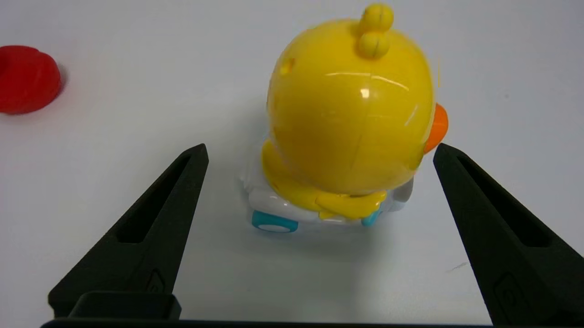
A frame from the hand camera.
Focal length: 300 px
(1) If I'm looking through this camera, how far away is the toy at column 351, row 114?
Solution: ~0.076 m
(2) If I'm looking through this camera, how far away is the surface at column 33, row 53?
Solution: ~0.183 m
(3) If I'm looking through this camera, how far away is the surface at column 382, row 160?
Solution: ~0.082 m
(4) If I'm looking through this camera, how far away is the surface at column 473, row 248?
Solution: ~0.089 m
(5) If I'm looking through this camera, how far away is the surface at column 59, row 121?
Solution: ~0.188 m
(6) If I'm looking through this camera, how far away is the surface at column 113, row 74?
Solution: ~0.204 m
